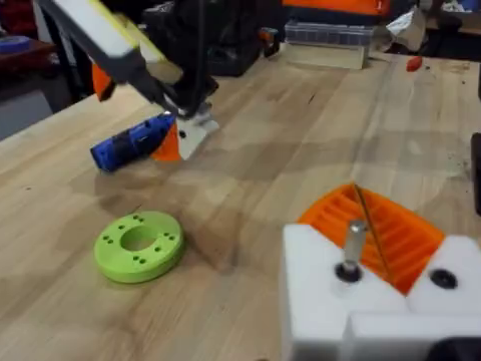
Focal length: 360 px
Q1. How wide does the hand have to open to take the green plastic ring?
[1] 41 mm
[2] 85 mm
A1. 2

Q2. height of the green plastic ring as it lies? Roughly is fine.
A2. 21 mm

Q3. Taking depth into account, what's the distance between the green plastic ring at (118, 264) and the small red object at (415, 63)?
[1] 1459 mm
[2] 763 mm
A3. 2

